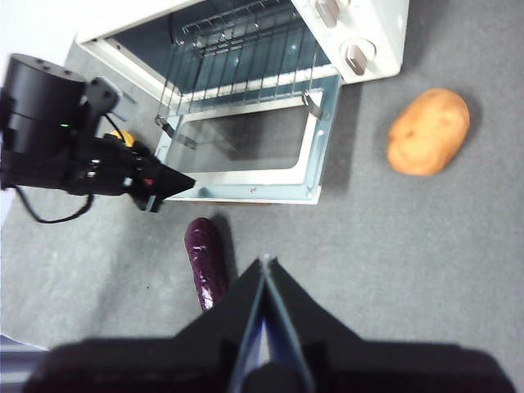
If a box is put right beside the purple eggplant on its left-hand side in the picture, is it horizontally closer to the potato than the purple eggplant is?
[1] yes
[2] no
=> [2] no
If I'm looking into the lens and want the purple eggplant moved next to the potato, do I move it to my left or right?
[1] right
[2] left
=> [2] left
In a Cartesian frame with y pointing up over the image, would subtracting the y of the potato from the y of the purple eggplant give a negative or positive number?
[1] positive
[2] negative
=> [2] negative
